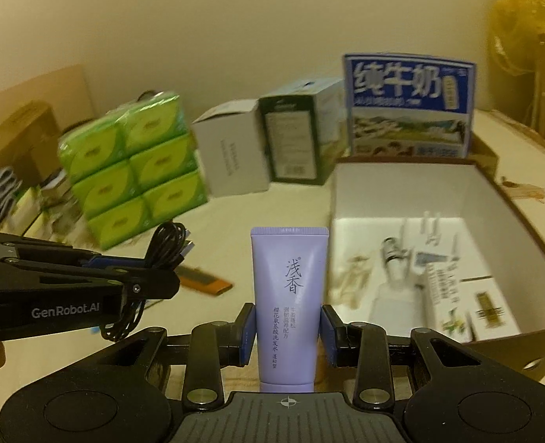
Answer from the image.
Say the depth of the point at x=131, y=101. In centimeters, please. Maybe 120.5 centimetres.
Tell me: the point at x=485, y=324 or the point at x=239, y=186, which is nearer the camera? I'd say the point at x=485, y=324.
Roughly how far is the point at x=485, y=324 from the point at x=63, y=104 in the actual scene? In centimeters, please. Straight line: 159.7 centimetres.
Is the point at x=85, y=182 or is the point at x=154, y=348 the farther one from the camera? I think the point at x=85, y=182.
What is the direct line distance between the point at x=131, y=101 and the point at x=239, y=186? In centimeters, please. It comes to 96.1 centimetres.
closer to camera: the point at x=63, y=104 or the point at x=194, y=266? Going with the point at x=194, y=266.
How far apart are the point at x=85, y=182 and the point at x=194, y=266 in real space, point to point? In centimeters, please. That's roughly 28.4 centimetres.
